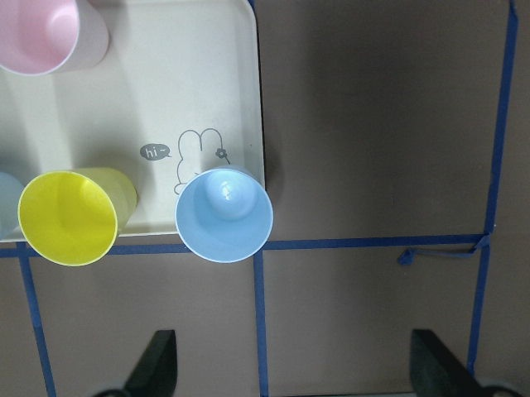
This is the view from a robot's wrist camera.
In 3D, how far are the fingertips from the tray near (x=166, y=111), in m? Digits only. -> 0.266
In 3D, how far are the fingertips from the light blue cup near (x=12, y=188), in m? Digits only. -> 0.322
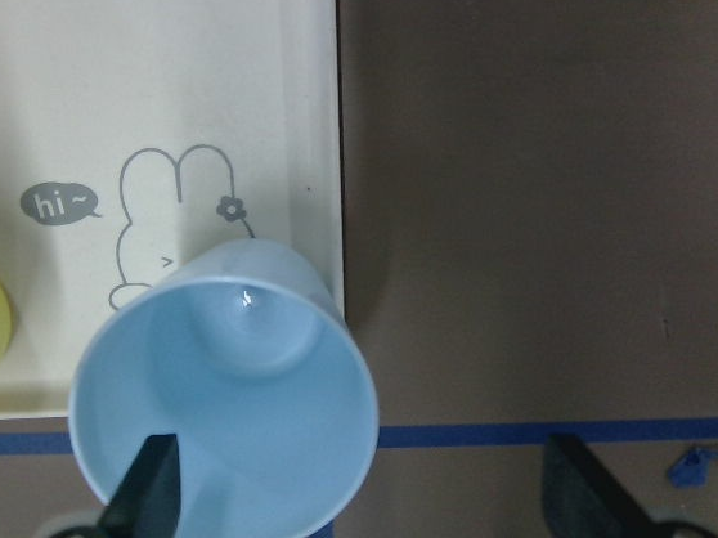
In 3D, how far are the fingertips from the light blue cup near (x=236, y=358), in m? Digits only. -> 0.085
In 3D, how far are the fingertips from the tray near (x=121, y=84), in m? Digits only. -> 0.147
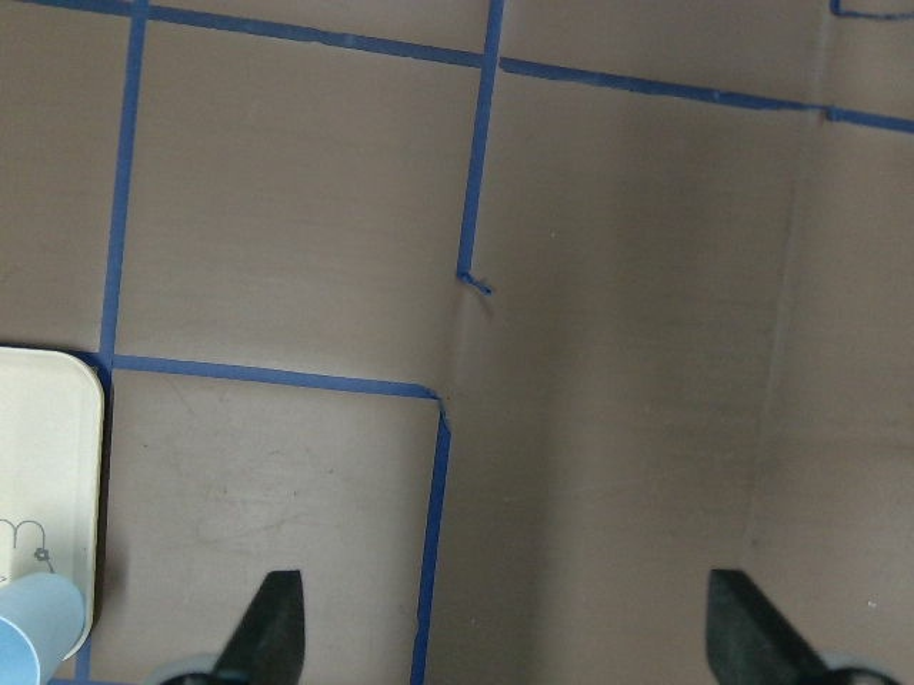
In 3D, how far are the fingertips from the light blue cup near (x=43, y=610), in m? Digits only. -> 0.395
